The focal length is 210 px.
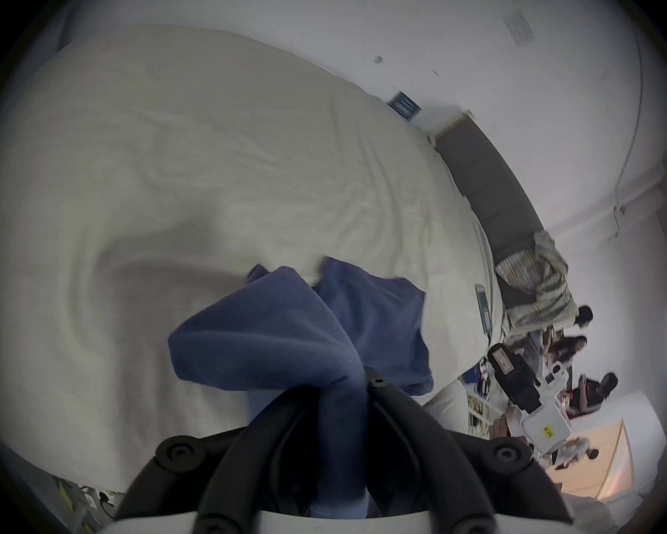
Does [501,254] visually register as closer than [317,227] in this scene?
No

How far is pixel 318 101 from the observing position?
0.45 metres

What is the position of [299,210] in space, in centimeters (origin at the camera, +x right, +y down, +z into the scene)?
(-4.7, -7.6, 27.9)

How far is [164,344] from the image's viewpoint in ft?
0.46

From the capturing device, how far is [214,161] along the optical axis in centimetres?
22.4

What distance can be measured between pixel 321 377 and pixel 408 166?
0.66 m

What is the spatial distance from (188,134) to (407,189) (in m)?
0.49

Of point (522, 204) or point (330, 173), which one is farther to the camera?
point (522, 204)

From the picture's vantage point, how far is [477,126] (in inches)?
32.05

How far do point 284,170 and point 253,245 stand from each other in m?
0.13

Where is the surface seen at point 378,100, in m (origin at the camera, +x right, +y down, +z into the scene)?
(0.213, -0.825, 0.832)

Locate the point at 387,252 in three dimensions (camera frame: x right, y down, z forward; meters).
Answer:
(0.093, -0.025, 0.362)

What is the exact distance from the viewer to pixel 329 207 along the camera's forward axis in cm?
31.6

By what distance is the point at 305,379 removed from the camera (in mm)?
85

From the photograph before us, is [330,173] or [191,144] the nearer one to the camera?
[191,144]

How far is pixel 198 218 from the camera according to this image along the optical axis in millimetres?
195

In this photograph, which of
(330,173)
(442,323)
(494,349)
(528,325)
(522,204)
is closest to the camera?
(494,349)

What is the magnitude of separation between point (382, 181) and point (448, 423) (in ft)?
1.88

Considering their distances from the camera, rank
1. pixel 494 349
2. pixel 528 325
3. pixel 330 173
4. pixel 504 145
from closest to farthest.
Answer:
1. pixel 494 349
2. pixel 330 173
3. pixel 528 325
4. pixel 504 145

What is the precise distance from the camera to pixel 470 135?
0.84m

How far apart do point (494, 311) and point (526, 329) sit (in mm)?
195

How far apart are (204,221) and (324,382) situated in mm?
201

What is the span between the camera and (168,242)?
0.17 m
